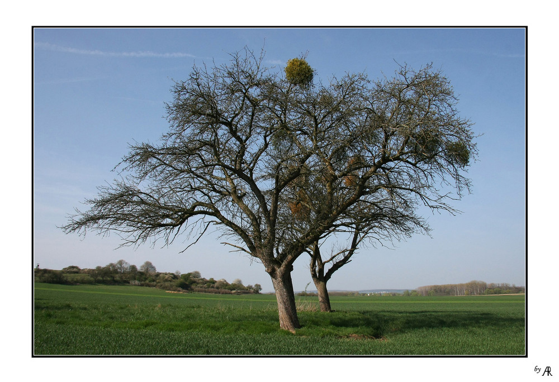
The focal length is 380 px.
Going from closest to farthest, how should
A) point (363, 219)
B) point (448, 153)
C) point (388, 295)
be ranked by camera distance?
1. point (448, 153)
2. point (363, 219)
3. point (388, 295)

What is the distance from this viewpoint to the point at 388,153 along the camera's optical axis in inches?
460

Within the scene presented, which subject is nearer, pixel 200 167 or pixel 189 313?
pixel 200 167

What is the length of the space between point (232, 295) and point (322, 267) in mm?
24989

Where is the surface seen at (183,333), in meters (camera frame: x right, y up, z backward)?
(-3.08, -4.58, -12.17)

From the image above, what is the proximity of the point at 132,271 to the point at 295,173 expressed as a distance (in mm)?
32099

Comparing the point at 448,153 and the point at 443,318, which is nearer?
the point at 448,153

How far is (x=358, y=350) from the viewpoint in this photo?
945 centimetres

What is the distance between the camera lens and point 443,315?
23453mm

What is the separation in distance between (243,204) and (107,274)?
1181 inches

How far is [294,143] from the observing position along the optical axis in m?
14.4

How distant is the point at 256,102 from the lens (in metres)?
13.2

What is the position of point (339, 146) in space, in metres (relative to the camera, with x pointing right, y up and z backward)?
(2.05, 1.52, -12.91)

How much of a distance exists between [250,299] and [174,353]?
30286mm

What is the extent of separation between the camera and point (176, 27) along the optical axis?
29.7ft

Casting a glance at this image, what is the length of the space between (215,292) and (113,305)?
21109 mm

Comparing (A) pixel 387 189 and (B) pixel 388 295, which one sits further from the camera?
(B) pixel 388 295

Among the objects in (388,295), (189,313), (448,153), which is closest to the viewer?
(448,153)

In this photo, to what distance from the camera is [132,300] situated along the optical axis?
28922mm

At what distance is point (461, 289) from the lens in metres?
56.7

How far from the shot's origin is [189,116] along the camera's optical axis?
513 inches

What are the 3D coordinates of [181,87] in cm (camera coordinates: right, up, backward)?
(-334, 353, -1297)

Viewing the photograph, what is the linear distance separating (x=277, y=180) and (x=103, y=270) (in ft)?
108
